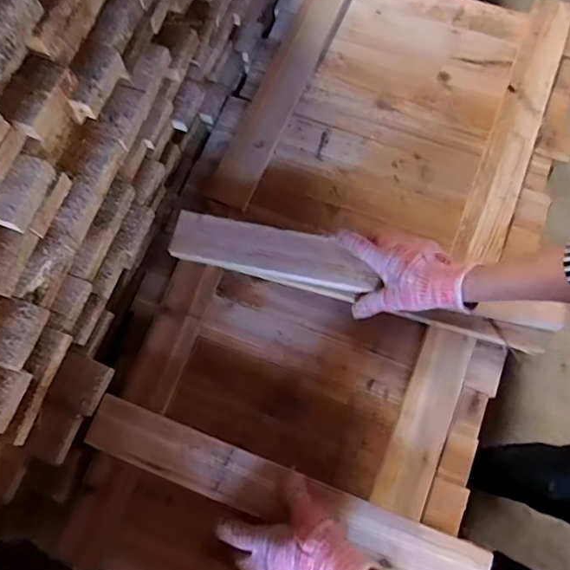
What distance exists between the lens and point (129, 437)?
1.907 ft

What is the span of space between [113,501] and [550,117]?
826 mm

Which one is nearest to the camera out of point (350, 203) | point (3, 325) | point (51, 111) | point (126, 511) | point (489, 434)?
point (51, 111)

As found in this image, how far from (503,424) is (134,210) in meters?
1.062

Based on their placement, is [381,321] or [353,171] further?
[353,171]

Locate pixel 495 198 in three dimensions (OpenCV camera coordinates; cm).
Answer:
(29.6, -12.1, 70.0)

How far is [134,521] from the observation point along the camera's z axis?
612 mm

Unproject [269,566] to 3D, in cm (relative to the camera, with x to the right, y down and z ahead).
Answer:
(-1.6, 28.8, 49.5)

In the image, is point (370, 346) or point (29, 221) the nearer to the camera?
point (29, 221)

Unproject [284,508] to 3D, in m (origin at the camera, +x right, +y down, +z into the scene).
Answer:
(-0.001, 0.254, 0.555)

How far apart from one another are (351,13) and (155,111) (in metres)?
0.419

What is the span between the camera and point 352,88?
2.580ft

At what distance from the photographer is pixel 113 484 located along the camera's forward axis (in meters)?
0.625

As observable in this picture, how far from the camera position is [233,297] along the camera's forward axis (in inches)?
26.92

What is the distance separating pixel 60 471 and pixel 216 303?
0.928 feet

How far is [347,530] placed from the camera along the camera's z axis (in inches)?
21.66

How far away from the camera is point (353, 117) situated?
77.0 cm

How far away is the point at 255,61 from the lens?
0.801 meters

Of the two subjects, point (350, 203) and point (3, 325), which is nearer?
point (3, 325)

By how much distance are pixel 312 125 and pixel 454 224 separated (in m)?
0.261

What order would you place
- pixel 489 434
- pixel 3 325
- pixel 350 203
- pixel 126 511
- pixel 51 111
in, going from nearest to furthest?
pixel 51 111, pixel 3 325, pixel 126 511, pixel 350 203, pixel 489 434

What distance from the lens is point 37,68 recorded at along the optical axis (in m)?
0.392

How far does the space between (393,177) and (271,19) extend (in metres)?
0.340
